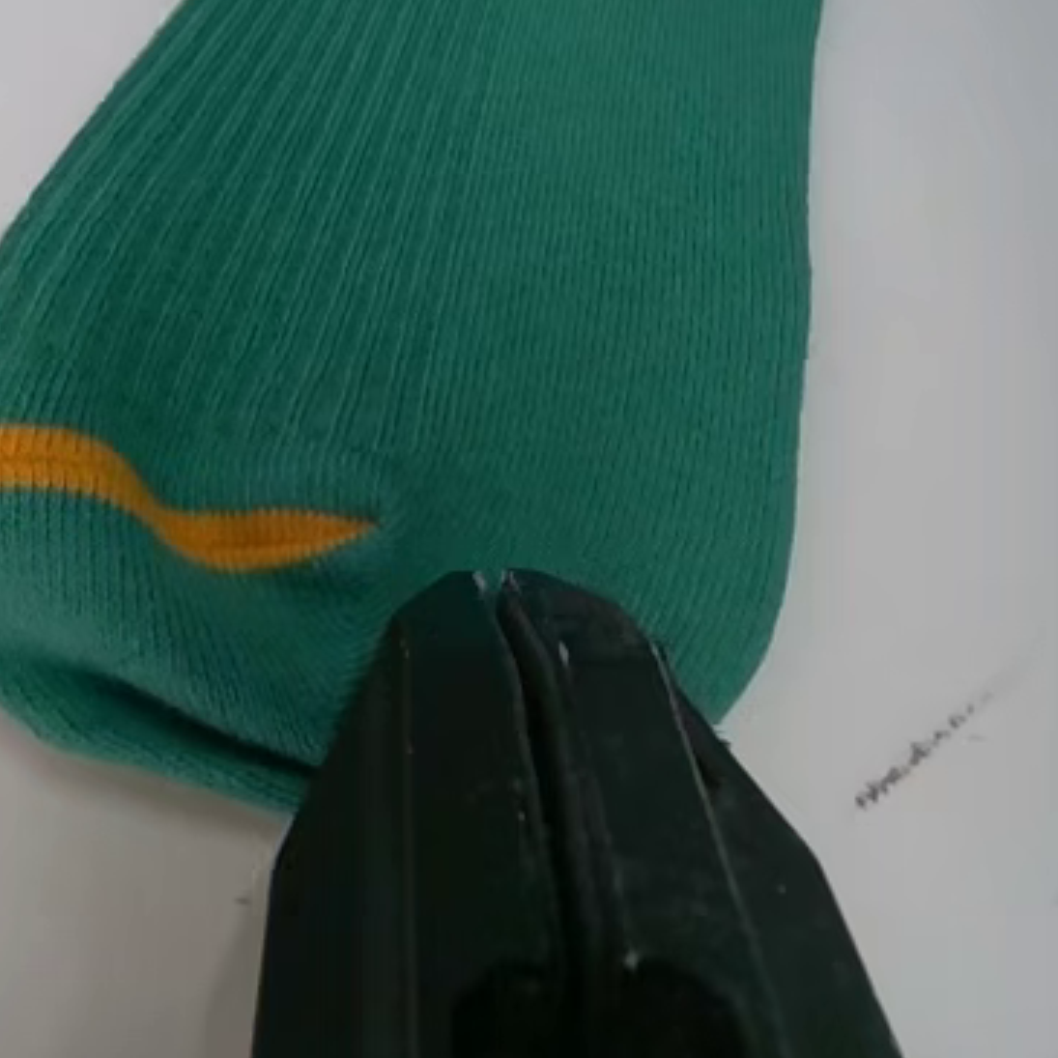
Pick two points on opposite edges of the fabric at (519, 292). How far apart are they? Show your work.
True span: about 8.3 cm
Endpoints: (21, 214), (805, 338)
Span in pixels = sqrt((805 - 21)^2 + (338 - 214)^2) = 794 px
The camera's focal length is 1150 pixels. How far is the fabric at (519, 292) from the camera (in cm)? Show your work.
Distance from the camera = focal length * true span / span in pixels = 1150 * 8.3 / 794 = 12.0 cm
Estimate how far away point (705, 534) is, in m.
0.11
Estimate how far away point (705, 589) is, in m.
0.11
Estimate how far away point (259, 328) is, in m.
0.11
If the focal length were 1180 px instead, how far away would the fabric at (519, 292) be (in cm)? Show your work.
Distance from the camera = focal length * true span / span in pixels = 1180 * 8.3 / 794 = 12.3 cm
